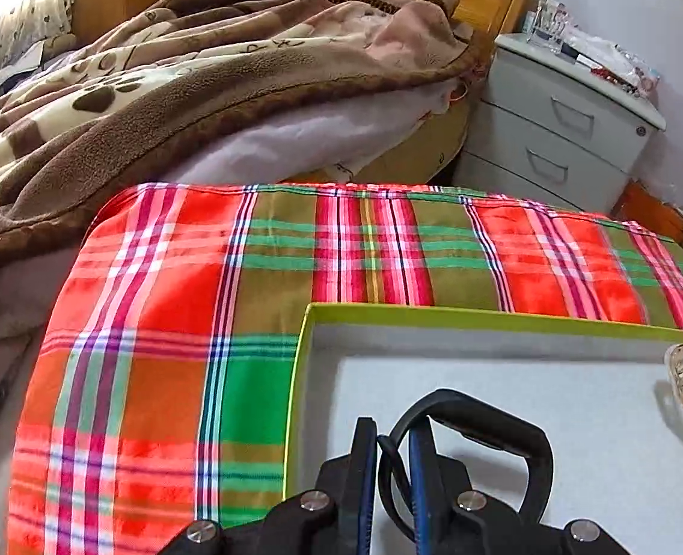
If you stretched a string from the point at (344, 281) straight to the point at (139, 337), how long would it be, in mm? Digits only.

116

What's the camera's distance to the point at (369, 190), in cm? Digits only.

26.8

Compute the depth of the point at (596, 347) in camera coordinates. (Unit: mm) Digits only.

179

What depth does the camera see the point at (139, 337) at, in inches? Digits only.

6.7

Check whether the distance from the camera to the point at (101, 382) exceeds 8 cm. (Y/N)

Y

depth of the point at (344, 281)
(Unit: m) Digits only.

0.208

